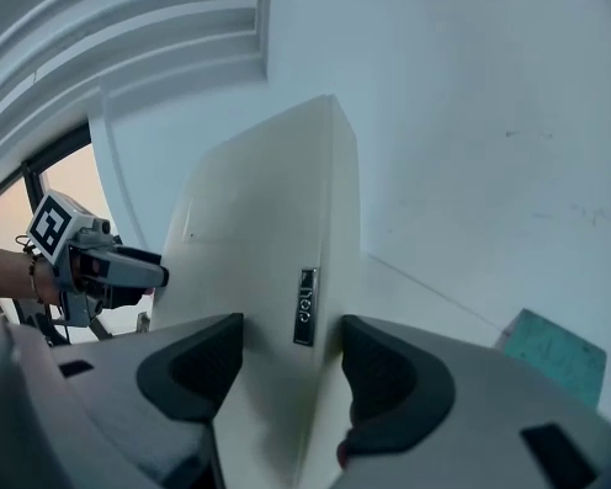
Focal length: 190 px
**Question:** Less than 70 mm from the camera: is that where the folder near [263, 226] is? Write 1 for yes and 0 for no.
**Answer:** 0

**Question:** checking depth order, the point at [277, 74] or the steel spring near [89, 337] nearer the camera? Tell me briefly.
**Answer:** I can't tell, because I don't see any steel spring.

